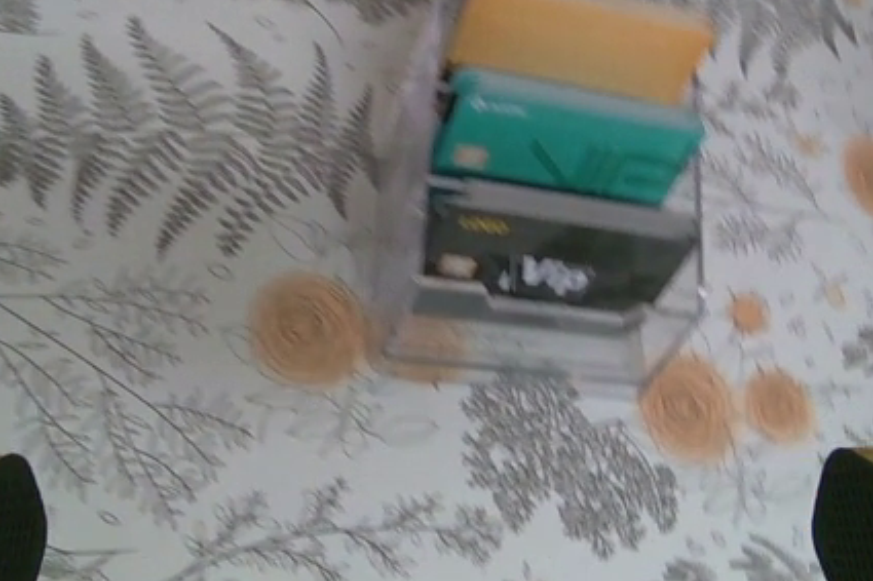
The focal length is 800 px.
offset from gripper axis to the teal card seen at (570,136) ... 5 cm right, 3 cm down
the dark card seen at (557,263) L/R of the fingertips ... right
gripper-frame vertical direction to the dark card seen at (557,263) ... down
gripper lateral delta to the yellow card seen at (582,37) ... 6 cm right
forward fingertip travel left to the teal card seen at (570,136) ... 18 cm
